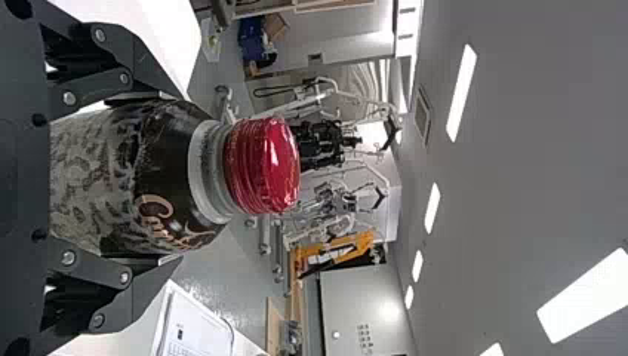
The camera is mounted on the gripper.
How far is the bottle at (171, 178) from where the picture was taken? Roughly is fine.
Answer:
5 inches
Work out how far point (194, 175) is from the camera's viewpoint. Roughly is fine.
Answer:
5 inches
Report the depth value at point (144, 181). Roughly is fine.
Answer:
5 inches
